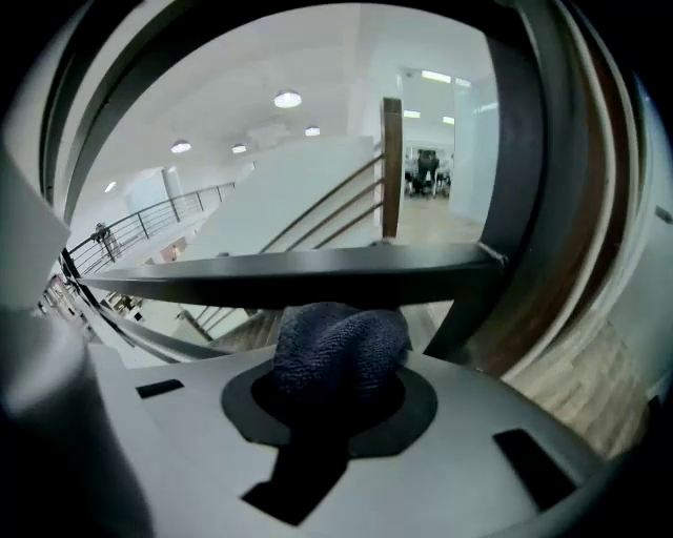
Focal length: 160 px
Between the handrail at column 391, row 168 and point column 337, row 224, what's the distance (feet)? Say it as you would aloud.
Answer:
two feet
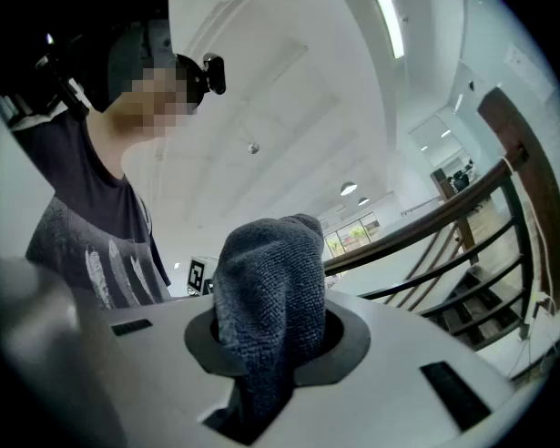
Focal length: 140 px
Between point column 207, row 177 and point column 411, row 249, what's the distance (feet)? Say it as you would aloud.
Answer:
thirteen feet
